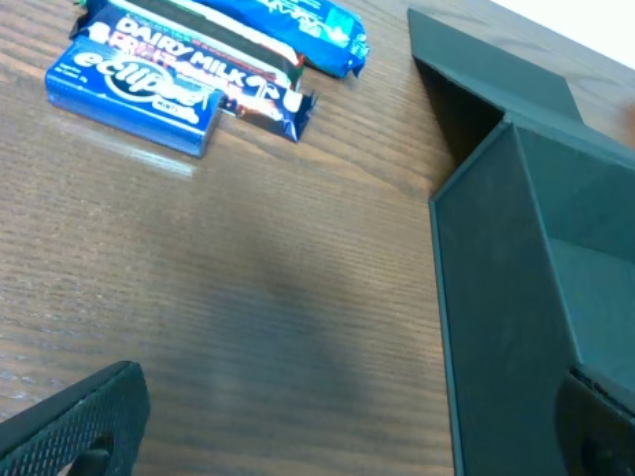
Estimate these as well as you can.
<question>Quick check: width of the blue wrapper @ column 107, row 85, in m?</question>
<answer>0.040 m.</answer>
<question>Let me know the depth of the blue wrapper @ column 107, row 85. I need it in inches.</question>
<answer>8.7 in.</answer>
